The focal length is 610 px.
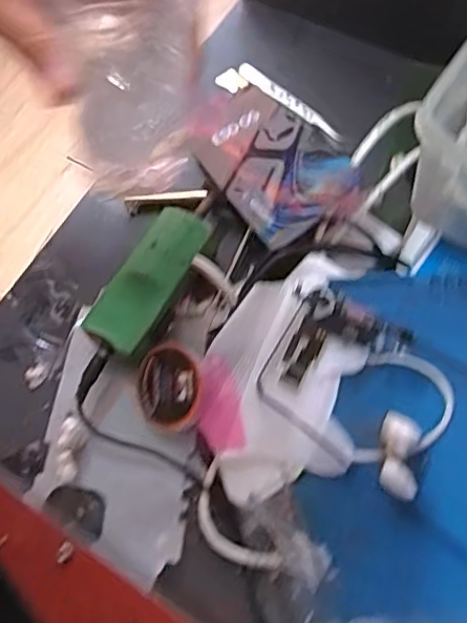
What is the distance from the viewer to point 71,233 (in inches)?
16.96

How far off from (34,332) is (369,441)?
223 mm

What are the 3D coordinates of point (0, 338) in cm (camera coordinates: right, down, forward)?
(-15.4, 1.3, 40.4)

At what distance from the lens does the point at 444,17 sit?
43.9 cm

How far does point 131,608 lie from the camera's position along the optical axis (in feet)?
0.918

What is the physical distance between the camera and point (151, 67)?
0.234 m

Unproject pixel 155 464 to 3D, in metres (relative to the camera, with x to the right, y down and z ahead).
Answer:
(-0.046, 0.083, 0.372)

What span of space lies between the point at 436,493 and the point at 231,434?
108mm

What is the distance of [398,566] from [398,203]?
0.225 metres

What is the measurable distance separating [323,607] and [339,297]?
0.505ft

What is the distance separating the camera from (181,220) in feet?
1.300

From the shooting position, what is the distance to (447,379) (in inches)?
12.77

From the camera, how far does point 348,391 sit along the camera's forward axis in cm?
34.3

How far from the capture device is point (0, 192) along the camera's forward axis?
136.2 cm

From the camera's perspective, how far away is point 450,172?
33.5 cm

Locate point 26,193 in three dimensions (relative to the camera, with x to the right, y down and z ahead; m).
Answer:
(-0.477, -0.282, 1.355)

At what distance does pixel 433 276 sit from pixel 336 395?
85mm
